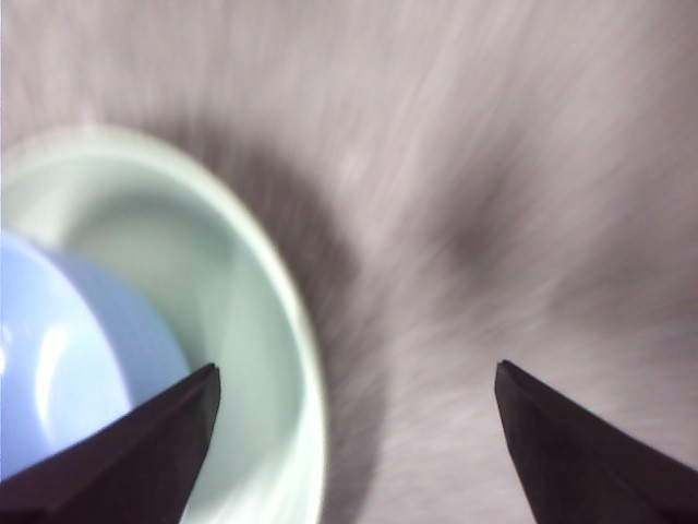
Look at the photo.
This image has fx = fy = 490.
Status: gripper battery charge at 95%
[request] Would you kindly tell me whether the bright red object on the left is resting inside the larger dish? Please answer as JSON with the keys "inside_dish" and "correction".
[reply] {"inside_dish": true, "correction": "The object resting inside the larger dish is blue, not bright red."}
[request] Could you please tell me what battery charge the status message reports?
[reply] 95%
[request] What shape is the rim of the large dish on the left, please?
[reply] Round and curved
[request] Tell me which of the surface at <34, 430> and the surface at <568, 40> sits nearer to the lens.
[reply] surface at <568, 40>
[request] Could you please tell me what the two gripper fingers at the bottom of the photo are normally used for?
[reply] They are normally used for grasping and holding objects.
